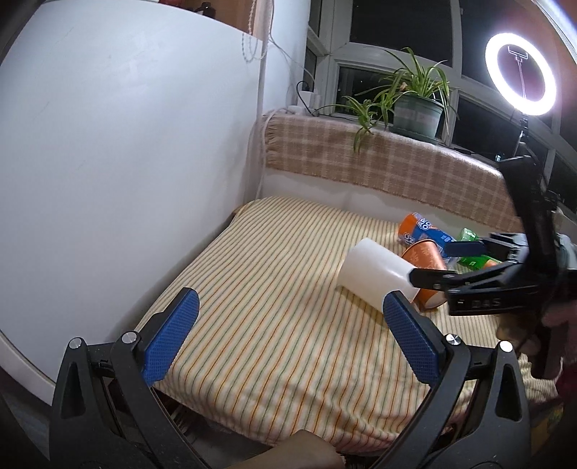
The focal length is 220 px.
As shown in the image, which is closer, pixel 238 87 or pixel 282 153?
pixel 238 87

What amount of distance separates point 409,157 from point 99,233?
56.2cm

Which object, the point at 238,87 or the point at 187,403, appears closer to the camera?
the point at 187,403

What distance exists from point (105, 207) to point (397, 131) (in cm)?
62.1

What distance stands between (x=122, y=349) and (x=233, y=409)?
155 millimetres

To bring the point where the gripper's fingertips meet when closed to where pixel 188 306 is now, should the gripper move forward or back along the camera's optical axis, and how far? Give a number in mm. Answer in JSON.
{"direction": "back", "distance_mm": 37}

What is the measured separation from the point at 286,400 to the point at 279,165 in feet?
1.60

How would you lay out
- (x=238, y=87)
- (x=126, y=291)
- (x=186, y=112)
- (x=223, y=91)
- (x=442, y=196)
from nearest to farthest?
(x=126, y=291), (x=186, y=112), (x=223, y=91), (x=238, y=87), (x=442, y=196)

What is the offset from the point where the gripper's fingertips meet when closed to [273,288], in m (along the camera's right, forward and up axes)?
(-0.020, 0.155, -0.044)

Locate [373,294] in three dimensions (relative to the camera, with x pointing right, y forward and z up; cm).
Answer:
(10.0, 24.1, -7.8)

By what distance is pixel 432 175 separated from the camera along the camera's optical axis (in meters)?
0.41

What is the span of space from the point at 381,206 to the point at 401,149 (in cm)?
14.6

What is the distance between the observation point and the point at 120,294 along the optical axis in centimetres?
24.5

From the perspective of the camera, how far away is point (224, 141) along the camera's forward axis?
1.339 feet

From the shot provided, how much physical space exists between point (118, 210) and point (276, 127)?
1.277 ft

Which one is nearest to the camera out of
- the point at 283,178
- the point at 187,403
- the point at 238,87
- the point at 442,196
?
the point at 187,403

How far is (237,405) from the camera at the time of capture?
151 millimetres

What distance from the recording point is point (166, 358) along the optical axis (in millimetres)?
69

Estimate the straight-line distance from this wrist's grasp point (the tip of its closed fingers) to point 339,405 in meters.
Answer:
0.14

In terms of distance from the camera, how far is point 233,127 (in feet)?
1.37

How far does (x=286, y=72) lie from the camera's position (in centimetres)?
53.5

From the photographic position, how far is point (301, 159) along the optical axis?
504 mm

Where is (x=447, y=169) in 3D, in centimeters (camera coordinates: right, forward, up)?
(35.2, 38.9, 13.2)

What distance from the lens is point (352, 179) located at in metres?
0.49

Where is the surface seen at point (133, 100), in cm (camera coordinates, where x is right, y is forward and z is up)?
(-19.2, 19.0, 15.8)

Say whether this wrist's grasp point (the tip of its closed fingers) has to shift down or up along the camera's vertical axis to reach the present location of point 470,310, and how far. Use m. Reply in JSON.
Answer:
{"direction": "down", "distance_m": 0.023}

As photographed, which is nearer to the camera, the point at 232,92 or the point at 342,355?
the point at 342,355
